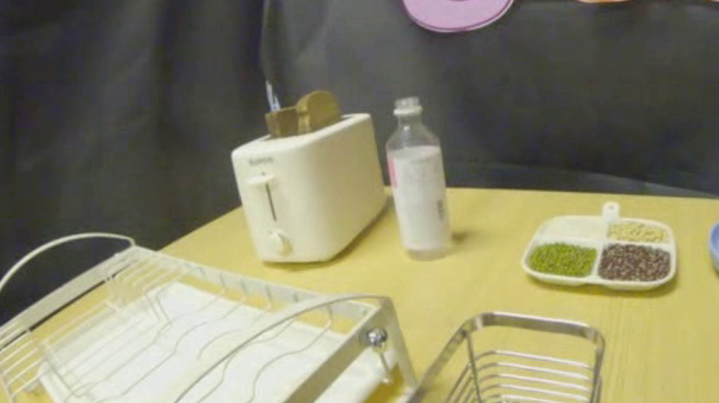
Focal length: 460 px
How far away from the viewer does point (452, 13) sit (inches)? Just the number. 31.9
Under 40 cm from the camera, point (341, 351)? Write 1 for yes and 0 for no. 1
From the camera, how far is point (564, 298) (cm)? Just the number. 38.4
